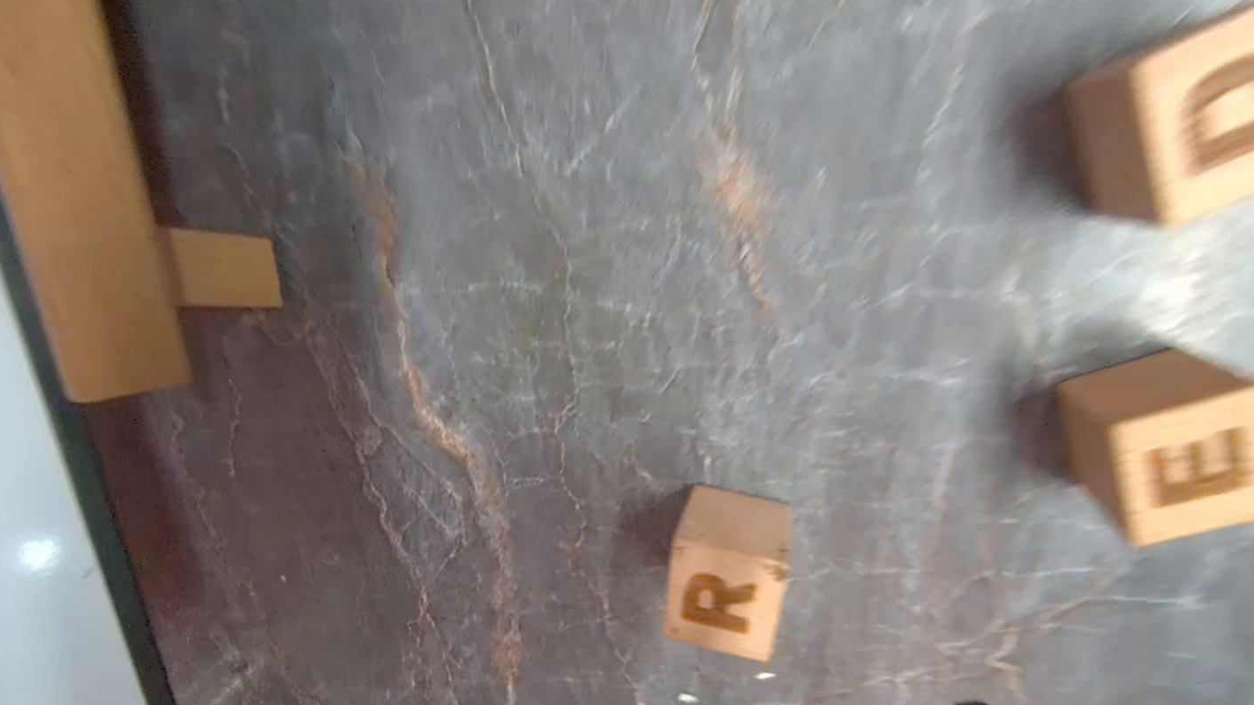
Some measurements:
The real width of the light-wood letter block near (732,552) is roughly 30 millimeters.
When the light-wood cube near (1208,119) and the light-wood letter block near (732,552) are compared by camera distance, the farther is the light-wood letter block.
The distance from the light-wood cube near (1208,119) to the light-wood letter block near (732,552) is 129 millimeters.
